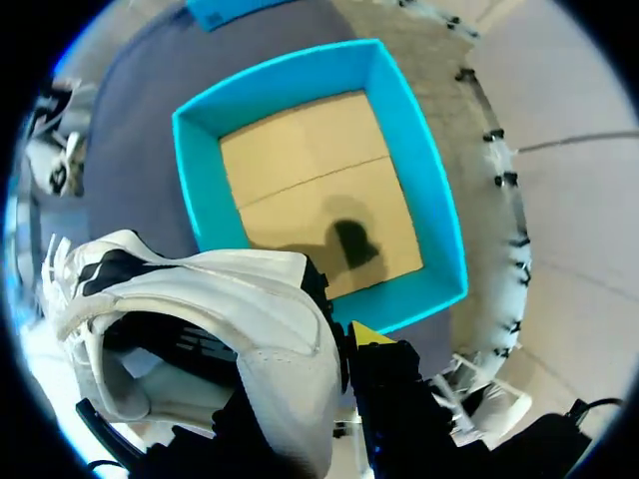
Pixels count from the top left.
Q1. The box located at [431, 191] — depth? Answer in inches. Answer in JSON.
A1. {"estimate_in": 9.7}

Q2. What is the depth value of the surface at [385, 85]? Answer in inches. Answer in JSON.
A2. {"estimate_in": 8.9}

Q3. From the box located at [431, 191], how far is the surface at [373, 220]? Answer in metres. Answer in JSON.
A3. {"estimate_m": 0.125}

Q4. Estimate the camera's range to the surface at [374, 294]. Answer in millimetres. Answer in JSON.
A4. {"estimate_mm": 338}

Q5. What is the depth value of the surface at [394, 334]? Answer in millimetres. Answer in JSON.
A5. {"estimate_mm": 399}

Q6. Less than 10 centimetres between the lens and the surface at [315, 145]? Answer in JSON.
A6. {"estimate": false}

